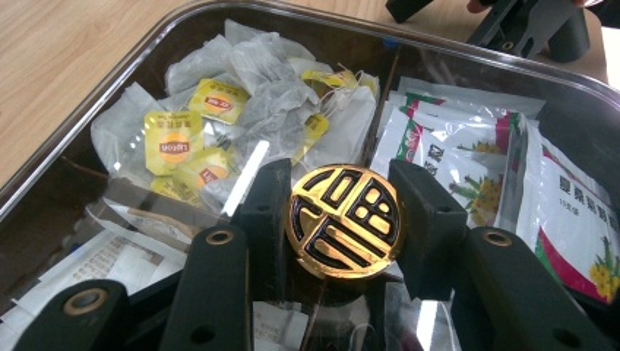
Prompt: The spot at (152,231) vs the spot at (465,85), which is nearer the lens?
Response: Comparing how far the spot at (152,231) and the spot at (465,85) are from the camera, the nearer is the spot at (152,231).

Prompt: Measure the straight-line distance from the spot at (395,323) to the spot at (144,325).
Response: The real-world distance between the spot at (395,323) and the spot at (144,325) is approximately 8.1 cm.

Prompt: Determine the distance from the spot at (465,85) to the spot at (329,88).
Response: Going straight from the spot at (465,85) to the spot at (329,88) covers 7.8 cm.

Prompt: Which one's nearer, the spot at (201,88) or the spot at (402,146)?
Response: Of the spot at (201,88) and the spot at (402,146), nearest the camera position is the spot at (402,146).

Prompt: How distant is the spot at (201,88) from the spot at (402,146)?
Response: As the crow flies, the spot at (402,146) to the spot at (201,88) is 11.5 cm.

Prompt: In this picture, how far from the camera is the spot at (329,88)?
Response: The camera is separated from the spot at (329,88) by 17.1 cm.

Prompt: The spot at (144,325) — depth?
Response: The depth of the spot at (144,325) is 6.3 cm.

Prompt: Depth to the spot at (395,323), please.
Response: Looking through the camera, the spot at (395,323) is about 10.9 cm away.

